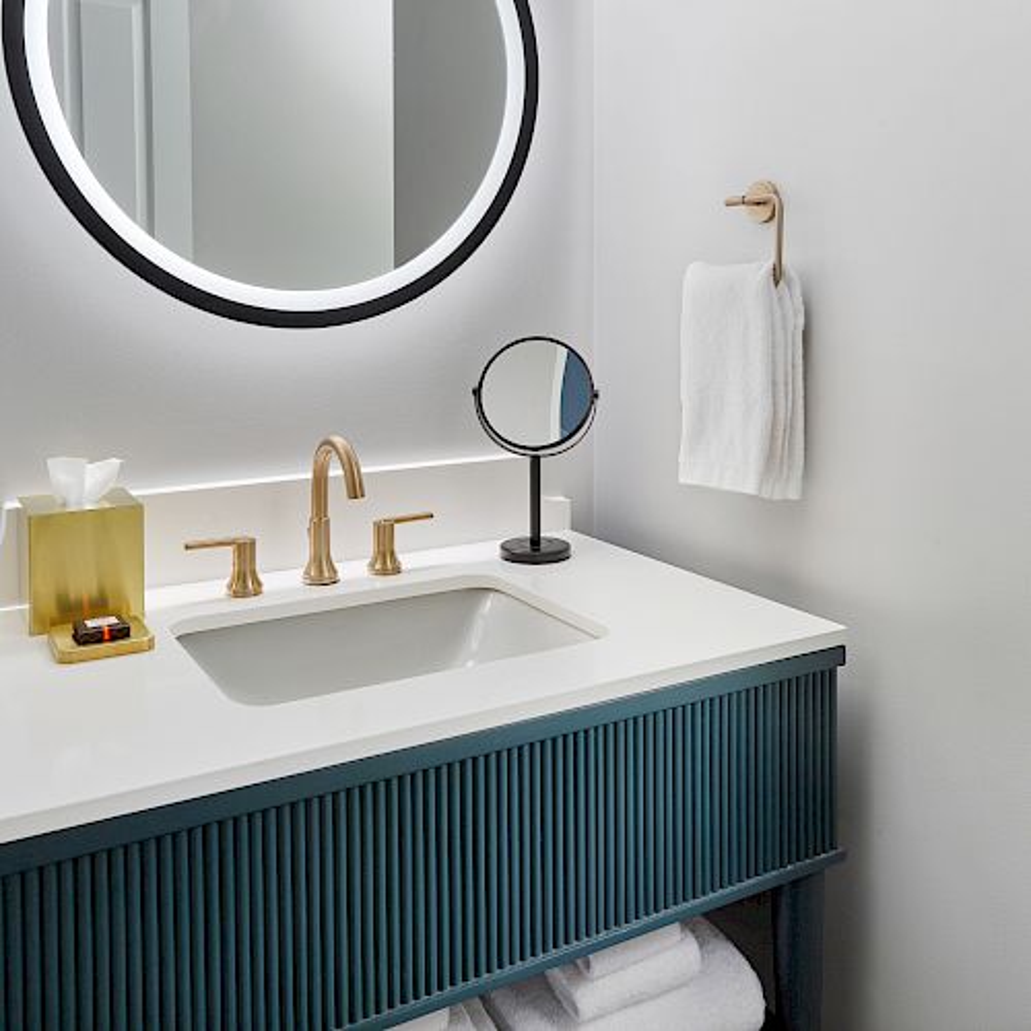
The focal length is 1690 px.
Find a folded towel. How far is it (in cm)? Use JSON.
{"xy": [743, 380], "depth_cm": 207.7}
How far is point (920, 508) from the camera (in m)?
1.95
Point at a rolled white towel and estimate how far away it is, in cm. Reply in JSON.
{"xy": [627, 980], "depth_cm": 188.1}
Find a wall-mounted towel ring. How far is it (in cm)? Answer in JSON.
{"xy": [766, 213], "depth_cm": 209.8}
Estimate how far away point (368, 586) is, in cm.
214.1
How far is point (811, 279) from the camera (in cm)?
206.5
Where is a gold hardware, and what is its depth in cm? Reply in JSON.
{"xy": [322, 506], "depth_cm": 214.1}
